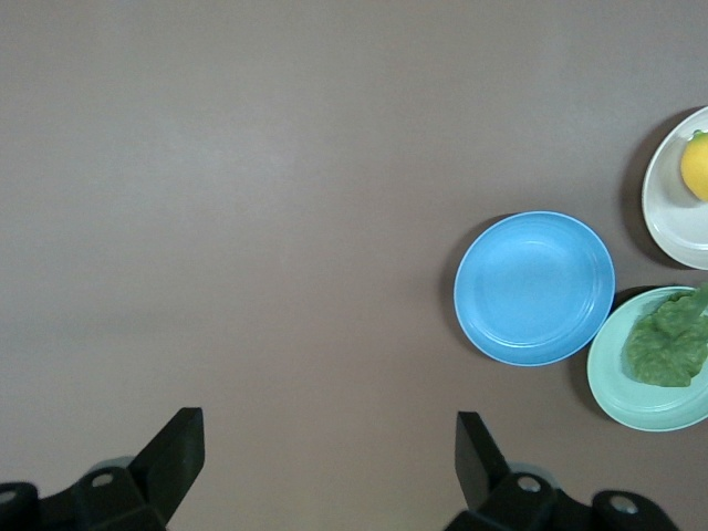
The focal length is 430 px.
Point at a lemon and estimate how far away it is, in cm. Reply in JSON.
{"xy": [691, 152], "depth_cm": 47.7}
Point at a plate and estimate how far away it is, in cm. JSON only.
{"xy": [534, 281], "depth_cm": 54.6}
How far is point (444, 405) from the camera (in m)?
0.59
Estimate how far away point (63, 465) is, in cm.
62.9
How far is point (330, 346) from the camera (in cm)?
58.0
